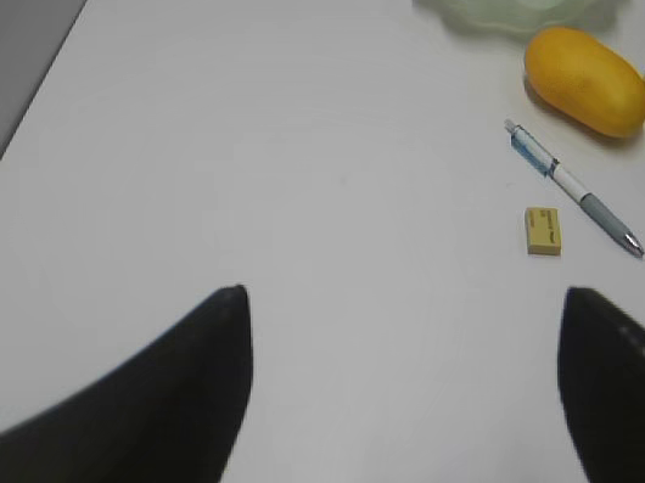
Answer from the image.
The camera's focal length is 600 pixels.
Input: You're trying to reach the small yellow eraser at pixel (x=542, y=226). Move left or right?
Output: Going by the photo, right.
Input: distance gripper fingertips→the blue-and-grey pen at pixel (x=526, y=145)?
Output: My estimate: 36.7 centimeters.
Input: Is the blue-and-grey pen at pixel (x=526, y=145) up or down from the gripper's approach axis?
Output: Go down.
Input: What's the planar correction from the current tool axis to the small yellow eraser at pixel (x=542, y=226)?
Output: You'd move 10.1 centimeters right and 11.2 centimeters down.
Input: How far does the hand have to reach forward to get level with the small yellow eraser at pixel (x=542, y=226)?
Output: Around 27.0 centimeters to go.
